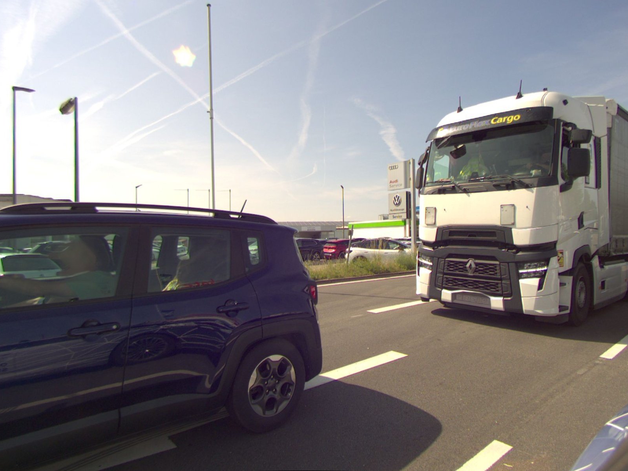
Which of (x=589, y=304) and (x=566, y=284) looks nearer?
(x=566, y=284)

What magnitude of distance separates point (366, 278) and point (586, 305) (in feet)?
22.2

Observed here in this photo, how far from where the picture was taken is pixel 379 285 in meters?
11.0

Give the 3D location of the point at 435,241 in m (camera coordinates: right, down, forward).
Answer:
(2.22, 0.12, 7.16)

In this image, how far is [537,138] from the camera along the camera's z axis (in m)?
7.20

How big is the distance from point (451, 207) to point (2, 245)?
250 inches

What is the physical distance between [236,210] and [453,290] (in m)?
4.97

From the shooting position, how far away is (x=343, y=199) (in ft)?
170

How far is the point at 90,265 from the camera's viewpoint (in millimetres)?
2551

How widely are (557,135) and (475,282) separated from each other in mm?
2496

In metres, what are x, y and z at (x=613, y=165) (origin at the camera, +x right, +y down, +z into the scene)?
(5.67, -1.27, 7.48)

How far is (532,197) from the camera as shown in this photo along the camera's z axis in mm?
5927

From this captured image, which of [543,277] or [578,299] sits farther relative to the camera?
[578,299]

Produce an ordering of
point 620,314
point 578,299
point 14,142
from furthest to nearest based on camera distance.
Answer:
point 14,142
point 620,314
point 578,299

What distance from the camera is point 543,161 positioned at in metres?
6.64

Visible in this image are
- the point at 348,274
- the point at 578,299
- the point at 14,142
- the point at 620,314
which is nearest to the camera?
the point at 578,299

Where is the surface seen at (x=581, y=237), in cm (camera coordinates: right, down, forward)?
(429, 3, 634)

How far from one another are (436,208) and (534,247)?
169cm

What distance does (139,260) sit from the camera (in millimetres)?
2418

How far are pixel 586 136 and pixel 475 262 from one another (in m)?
2.38

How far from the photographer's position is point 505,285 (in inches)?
242

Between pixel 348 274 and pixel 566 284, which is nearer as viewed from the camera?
pixel 566 284

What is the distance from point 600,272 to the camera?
7014 millimetres
